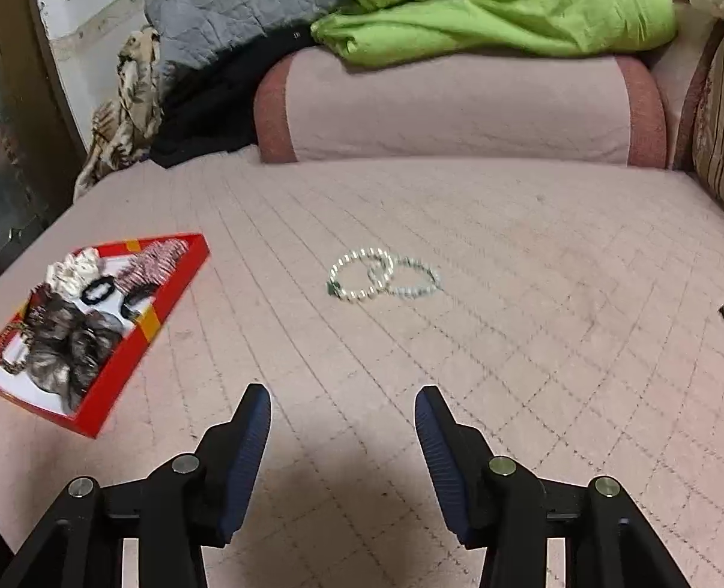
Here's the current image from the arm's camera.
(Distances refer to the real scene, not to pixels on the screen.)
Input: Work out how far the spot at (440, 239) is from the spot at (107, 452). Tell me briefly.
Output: Around 368 millimeters.
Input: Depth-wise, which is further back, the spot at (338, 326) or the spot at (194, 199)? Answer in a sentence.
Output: The spot at (194, 199) is farther.
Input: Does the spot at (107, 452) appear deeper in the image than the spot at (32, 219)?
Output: no
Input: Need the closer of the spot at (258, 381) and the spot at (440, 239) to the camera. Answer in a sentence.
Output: Pretty sure it's the spot at (258, 381).
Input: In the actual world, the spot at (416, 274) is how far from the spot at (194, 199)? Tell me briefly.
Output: About 433 millimeters, straight-line.
